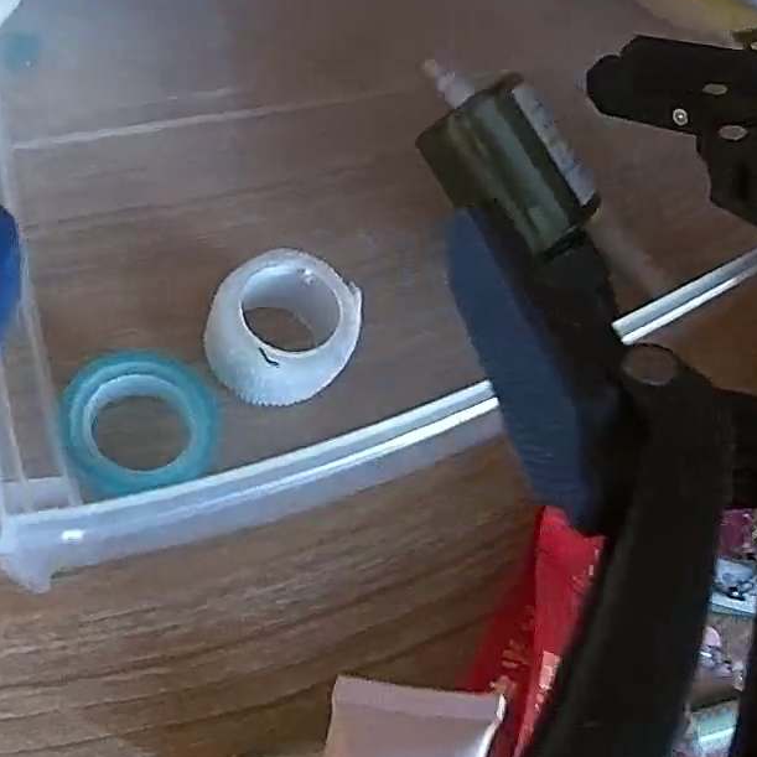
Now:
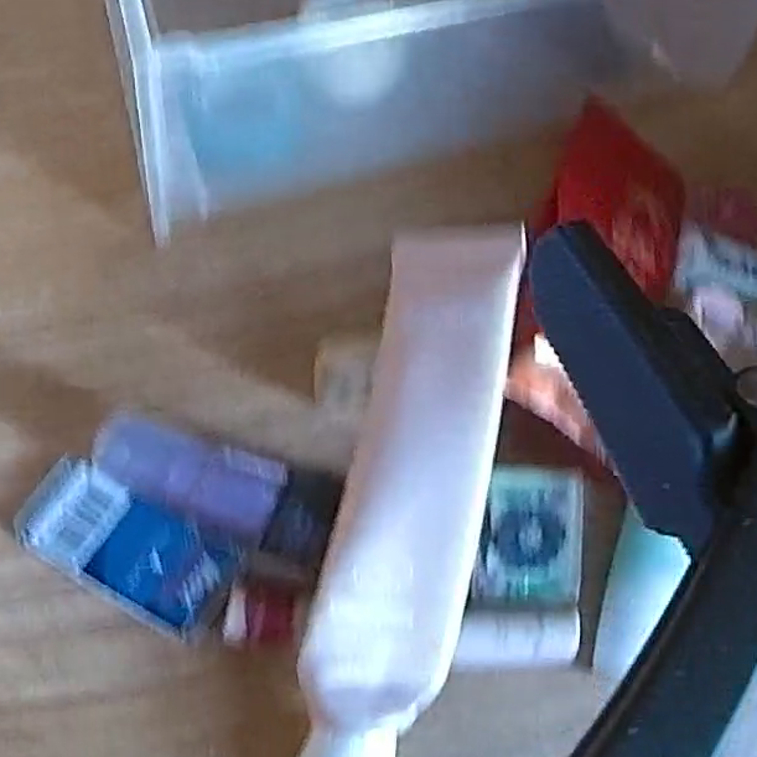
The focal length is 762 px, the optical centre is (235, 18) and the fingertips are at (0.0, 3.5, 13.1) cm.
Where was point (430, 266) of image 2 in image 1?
[379, 725]
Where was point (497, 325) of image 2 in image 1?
out of view
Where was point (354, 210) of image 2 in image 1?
[278, 555]
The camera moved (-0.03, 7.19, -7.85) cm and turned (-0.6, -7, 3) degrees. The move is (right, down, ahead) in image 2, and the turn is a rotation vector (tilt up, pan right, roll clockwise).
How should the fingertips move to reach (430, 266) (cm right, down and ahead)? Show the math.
In image 1: (379, 725)
Lens distortion: too large to triangulate
Estimated depth ≈ 17.0 cm
Right of the camera ≈ 4.6 cm
Down from the camera ≈ 5.9 cm
From the fingertips = (right, down, depth) − fingertips = (4.6, 5.9, 17.0) − (0.0, 3.5, 13.1) = (4.6, 2.4, 3.9) cm
If I closed now, would that point be between the fingertips? no
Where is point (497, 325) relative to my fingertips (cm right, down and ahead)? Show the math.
In image 1: out of view, so can't triangulate
Estimated depth ≈ 15.4 cm
Right of the camera ≈ 5.9 cm
Down from the camera ≈ 6.9 cm
From the fingertips = (right, down, depth) − fingertips = (5.9, 6.9, 15.4) − (0.0, 3.5, 13.1) = (5.9, 3.4, 2.3) cm
If I closed now, would that point be between the fingertips? no
